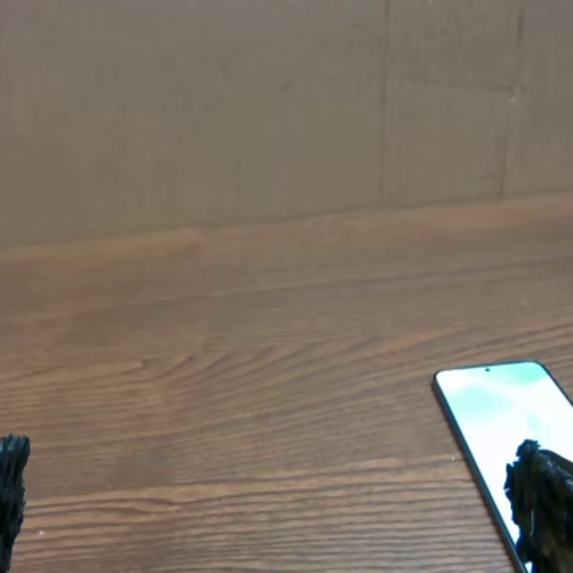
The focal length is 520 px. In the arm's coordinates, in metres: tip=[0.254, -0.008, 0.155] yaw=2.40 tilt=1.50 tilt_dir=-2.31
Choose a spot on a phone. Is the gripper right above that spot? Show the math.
Phone: at (506, 405)
Spot straight below the gripper: below the image
Offset right in the image ≈ 0.138 m
Offset up in the image ≈ 0.181 m
Image right, in the arm's axes = (cos(yaw), sin(yaw)) = (cos(2.40), sin(2.40)) = (-0.737, 0.675)
Image up, in the arm's axes = (-sin(yaw), cos(yaw)) = (-0.675, -0.737)
Move = offset right × image right + offset up × image up = 0.138 × (-0.737, 0.675) + 0.181 × (-0.675, -0.737) = (-0.224, -0.040) m
Goal = tip + move = (0.254, -0.008) + (-0.224, -0.040) = (0.030, -0.048) m
Length of the move = √((-0.224)² + (-0.040)²) = 0.228 m
Lined up (within 0.02 m)? 0.228 ≥ 0.02, so no
